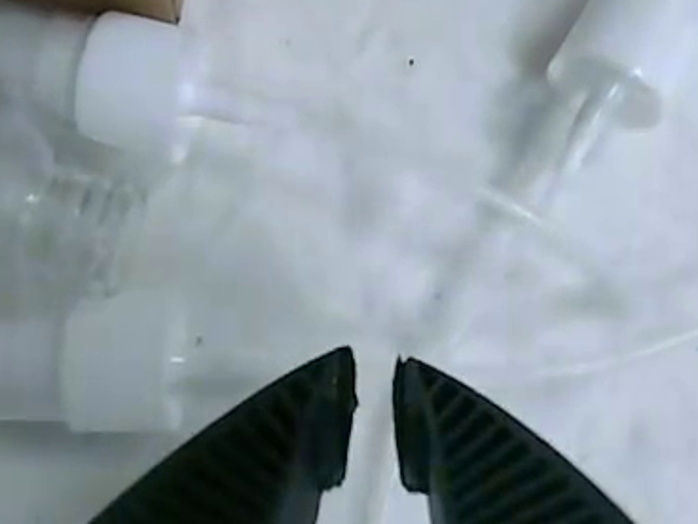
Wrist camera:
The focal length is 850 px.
(1) What is the depth value of the point at column 552, row 78, in inches? Say it as you would aloud.
Solution: Six inches.
(2) What is the depth value of the point at column 581, row 449, in inches? Say it as you would aloud.
Solution: Six inches.
(3) What is the depth value of the point at column 135, row 261, in inches? Say it as you would aloud.
Solution: Six inches.
(4) What is the depth value of the point at column 404, row 268, in inches? Say it as you would aloud.
Solution: Six inches.
(5) What is the depth value of the point at column 150, row 262, in inches? Say it as you would aloud.
Solution: Six inches.
